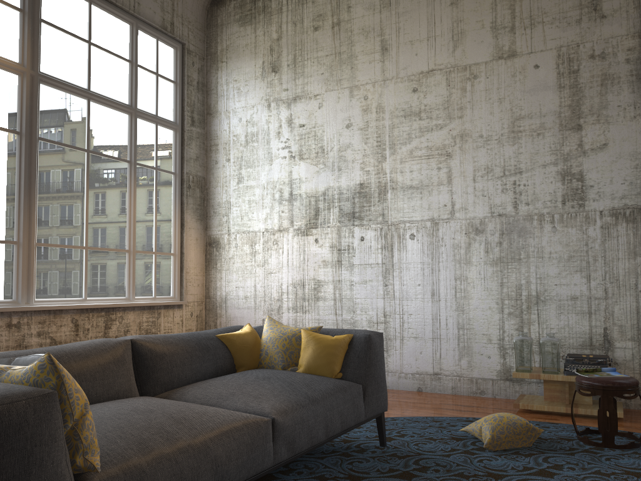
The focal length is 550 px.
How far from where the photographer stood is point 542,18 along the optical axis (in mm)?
5621

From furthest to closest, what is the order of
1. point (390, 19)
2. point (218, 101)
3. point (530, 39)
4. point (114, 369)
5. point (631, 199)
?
point (218, 101) → point (390, 19) → point (530, 39) → point (631, 199) → point (114, 369)

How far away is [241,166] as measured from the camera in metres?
7.27

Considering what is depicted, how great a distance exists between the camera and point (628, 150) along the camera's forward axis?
5214 mm

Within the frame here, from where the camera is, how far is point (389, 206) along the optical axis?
6.29 m

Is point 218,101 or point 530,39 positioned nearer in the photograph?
point 530,39

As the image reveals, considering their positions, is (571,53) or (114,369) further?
(571,53)

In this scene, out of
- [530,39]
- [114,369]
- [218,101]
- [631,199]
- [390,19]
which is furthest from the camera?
[218,101]

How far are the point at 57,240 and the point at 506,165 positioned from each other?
4.63m

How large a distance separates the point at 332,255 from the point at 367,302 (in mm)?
709

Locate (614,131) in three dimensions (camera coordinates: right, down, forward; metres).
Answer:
(2.79, -1.20, 5.28)

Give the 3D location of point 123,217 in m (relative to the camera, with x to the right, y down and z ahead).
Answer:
(-2.25, -0.47, 6.35)

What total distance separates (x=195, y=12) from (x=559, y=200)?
528cm

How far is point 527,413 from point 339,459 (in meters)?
2.16

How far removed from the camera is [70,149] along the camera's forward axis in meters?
5.74

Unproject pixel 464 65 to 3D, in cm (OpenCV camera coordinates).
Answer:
(155, -208, 597)

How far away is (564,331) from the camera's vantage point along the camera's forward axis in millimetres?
5395

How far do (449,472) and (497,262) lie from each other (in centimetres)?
285

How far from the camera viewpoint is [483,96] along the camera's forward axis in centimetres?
586

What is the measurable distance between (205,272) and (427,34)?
13.3 ft

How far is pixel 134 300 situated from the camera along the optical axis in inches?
252

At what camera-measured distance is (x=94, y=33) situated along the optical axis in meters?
6.05

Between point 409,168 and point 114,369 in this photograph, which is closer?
point 114,369
